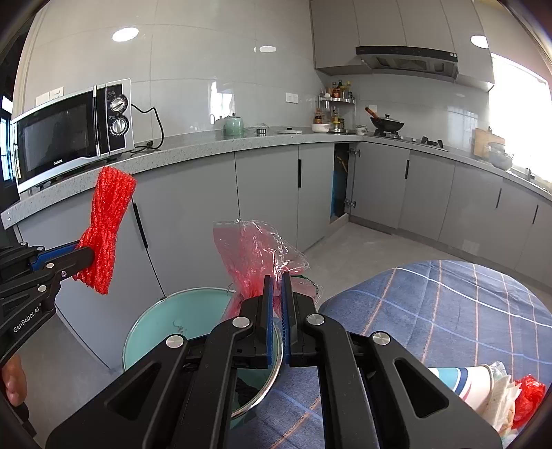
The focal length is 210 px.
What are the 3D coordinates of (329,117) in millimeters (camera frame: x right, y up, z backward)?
(597, 1143, -1981)

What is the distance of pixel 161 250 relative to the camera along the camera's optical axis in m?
0.632

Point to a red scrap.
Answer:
(528, 397)

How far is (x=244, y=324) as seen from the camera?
76mm

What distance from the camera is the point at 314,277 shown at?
1.224 m

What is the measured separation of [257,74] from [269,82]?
135 millimetres

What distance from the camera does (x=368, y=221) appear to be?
1.733m

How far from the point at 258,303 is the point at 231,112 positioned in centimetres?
145.9

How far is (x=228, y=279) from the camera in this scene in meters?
0.916

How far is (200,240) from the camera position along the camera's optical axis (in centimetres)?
74.3

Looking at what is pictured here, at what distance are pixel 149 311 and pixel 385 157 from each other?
1.708 meters

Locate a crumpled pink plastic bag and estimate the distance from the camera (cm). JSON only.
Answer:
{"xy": [255, 256], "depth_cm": 12.9}

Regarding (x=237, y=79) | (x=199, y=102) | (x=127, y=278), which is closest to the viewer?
(x=127, y=278)

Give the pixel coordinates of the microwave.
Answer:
[69,134]

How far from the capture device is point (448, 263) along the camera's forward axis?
12.28 inches

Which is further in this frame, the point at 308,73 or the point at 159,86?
the point at 308,73

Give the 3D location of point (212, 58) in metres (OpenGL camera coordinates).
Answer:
(-0.387, 1.071, -1.012)

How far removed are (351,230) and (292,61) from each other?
1.599 meters

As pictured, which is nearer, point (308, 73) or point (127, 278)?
point (127, 278)

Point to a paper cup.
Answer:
(462, 378)

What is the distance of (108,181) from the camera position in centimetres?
14.1
